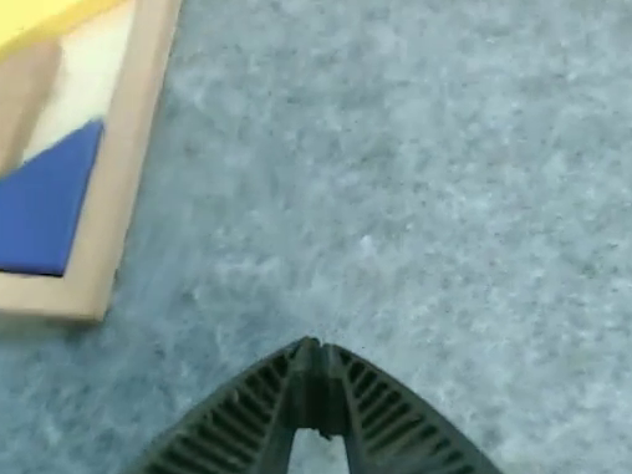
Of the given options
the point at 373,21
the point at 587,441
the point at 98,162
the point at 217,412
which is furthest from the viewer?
the point at 373,21

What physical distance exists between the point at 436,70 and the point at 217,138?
0.239 feet

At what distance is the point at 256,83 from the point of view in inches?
7.10

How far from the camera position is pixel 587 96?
0.176 m

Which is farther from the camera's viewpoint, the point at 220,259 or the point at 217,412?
the point at 220,259

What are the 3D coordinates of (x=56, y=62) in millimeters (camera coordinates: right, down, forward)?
(-80, -54, 181)

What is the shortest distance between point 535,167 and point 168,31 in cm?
12.1

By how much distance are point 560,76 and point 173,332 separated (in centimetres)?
14.3

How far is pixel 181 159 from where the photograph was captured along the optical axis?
0.566 ft

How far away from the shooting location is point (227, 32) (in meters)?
0.187

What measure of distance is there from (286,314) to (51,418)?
0.213 feet

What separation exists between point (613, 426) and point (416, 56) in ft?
0.408

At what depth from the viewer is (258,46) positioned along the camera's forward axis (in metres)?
0.185

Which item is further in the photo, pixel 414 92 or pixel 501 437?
pixel 414 92

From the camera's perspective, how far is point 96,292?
15.0 cm

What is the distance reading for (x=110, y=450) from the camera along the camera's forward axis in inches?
5.71

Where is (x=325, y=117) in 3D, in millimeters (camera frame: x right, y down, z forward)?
(3, -37, 175)

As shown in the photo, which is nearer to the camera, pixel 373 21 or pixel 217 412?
pixel 217 412

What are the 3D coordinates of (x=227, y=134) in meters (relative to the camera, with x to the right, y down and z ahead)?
(-0.027, -0.031, 0.175)

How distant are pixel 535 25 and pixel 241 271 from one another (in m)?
0.127

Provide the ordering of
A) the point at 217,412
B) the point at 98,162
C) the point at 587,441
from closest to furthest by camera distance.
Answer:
the point at 217,412
the point at 587,441
the point at 98,162

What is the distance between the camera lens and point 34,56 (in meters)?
0.178

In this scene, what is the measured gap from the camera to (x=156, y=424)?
0.147 metres
